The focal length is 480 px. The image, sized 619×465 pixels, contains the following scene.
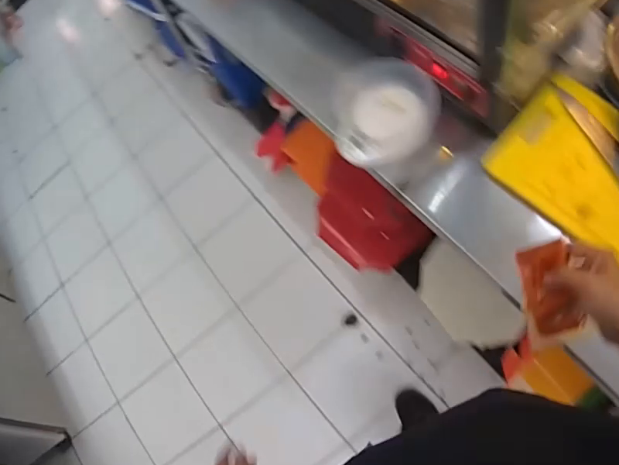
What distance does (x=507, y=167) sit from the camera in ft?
2.27

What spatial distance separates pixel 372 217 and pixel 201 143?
99.8cm

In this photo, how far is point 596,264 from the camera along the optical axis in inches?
16.29

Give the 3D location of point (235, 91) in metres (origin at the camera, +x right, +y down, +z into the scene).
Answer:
(-0.282, -0.527, 1.723)

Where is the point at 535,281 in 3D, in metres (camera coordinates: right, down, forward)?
(0.237, 0.058, 0.460)

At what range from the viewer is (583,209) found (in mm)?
629

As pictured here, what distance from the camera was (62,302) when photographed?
5.871 ft

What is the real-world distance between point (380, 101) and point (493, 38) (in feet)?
0.81

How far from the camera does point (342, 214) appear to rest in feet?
4.19

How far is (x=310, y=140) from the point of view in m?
1.39

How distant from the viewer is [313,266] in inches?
63.53

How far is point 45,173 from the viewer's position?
6.894 feet

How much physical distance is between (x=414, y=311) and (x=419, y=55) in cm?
97.8

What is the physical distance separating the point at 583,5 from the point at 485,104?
0.27 m

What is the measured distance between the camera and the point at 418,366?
4.561ft

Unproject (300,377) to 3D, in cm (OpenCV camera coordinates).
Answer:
(-2.8, 47.4, 149.9)
